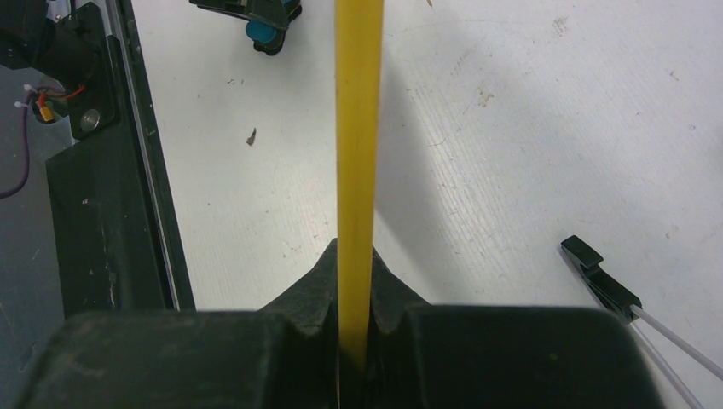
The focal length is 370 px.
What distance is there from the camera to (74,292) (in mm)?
425

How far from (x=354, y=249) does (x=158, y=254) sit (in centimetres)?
41.2

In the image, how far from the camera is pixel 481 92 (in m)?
0.35

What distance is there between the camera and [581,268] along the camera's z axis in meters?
0.28

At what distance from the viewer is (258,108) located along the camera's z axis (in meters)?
0.41

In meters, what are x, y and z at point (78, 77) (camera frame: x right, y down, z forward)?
(-0.359, -0.162, 0.468)

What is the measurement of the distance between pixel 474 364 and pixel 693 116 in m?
0.39

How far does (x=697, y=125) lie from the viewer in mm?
298

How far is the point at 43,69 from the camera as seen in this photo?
0.44 meters

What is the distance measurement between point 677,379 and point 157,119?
22.12 inches

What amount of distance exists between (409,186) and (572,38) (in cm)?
20.2

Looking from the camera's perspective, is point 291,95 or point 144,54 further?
point 144,54

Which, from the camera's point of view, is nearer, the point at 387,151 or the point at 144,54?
the point at 387,151

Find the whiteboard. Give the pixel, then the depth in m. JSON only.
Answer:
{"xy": [355, 170], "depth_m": 0.062}

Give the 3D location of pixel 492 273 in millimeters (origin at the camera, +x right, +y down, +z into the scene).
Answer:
(114, 60, 316)

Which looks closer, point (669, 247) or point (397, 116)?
point (669, 247)

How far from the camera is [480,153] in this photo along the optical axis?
1.113 feet

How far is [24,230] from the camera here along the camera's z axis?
1.536ft
